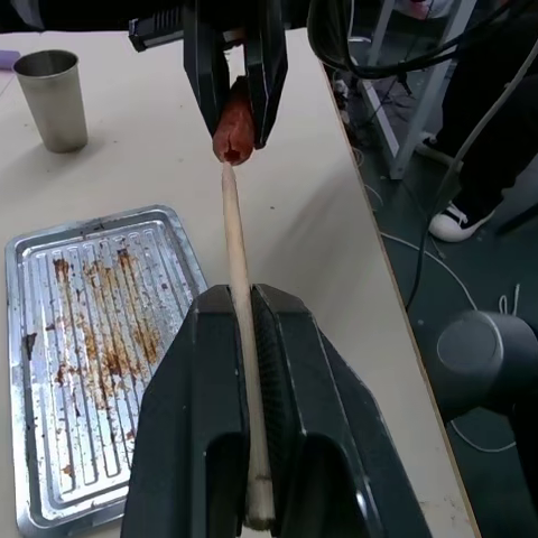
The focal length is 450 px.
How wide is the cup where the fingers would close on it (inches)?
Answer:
1.9
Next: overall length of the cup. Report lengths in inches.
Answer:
3.7
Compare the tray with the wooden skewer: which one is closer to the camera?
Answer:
wooden skewer
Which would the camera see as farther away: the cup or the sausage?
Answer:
cup
